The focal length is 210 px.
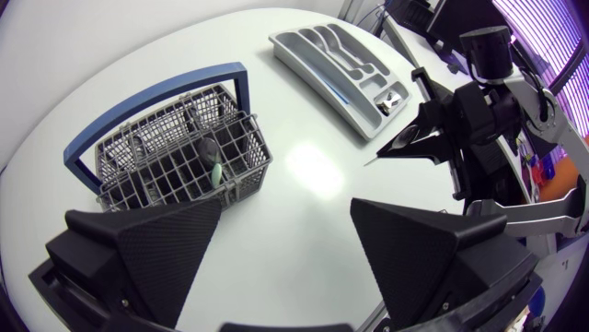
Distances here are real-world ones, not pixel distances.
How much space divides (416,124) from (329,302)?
304 mm

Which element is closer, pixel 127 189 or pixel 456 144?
pixel 456 144

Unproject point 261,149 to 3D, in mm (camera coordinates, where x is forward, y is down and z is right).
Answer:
(258, -1, -30)

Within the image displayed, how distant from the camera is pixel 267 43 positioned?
0.552 meters

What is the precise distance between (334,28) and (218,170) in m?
0.631

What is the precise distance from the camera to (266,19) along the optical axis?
62.6cm

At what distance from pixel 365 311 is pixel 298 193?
0.864ft

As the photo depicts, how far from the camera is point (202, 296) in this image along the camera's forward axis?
0.809ft

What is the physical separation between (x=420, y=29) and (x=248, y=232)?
1.406 metres

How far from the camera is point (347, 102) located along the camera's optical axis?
48.9 cm

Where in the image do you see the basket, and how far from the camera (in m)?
[175,151], 0.228 m

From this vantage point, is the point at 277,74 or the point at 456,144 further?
the point at 277,74

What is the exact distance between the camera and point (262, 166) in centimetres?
24.6

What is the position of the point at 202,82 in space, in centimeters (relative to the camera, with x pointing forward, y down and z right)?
(16.9, -6.0, -7.4)

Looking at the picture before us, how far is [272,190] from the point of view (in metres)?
0.356

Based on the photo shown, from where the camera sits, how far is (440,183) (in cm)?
44.4

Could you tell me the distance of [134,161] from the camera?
20.9 cm

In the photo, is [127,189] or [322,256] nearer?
[127,189]

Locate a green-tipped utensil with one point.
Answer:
(213, 171)

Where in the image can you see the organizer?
(340,64)
